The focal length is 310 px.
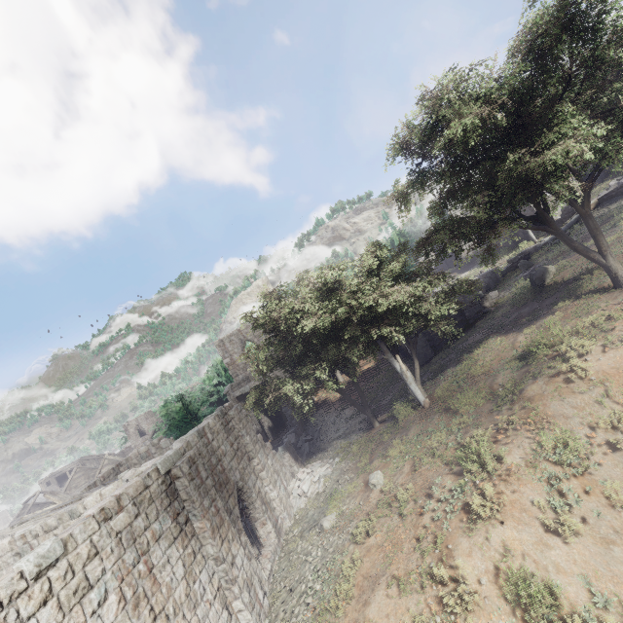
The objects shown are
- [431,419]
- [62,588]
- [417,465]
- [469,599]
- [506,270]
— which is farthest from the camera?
[506,270]

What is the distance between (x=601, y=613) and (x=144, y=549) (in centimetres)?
988

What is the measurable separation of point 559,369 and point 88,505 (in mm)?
16556

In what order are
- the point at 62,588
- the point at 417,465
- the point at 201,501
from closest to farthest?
the point at 62,588 → the point at 201,501 → the point at 417,465

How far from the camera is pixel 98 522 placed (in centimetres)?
705

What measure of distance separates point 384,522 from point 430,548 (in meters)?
2.36

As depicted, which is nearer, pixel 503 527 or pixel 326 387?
pixel 503 527

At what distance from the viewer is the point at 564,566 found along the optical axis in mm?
6789

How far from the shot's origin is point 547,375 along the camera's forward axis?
432 inches

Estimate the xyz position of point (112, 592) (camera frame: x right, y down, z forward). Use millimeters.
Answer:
(-4209, 5938, 6586)

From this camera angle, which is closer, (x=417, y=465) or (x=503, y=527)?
(x=503, y=527)

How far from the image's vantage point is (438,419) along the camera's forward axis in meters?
13.5

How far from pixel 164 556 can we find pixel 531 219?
1905 cm

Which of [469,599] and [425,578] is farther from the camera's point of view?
[425,578]

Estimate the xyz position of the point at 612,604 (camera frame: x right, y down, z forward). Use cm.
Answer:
(586, 569, 606)

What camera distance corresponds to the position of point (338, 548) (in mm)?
10602

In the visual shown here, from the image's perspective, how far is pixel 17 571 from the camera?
18.0ft

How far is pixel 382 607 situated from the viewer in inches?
299

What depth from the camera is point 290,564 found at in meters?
11.8

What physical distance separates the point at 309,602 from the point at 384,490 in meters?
4.30

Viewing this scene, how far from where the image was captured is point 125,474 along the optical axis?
34.3ft

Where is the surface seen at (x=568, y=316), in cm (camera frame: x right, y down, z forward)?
(1126, 23, 1362)

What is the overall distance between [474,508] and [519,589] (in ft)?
6.74
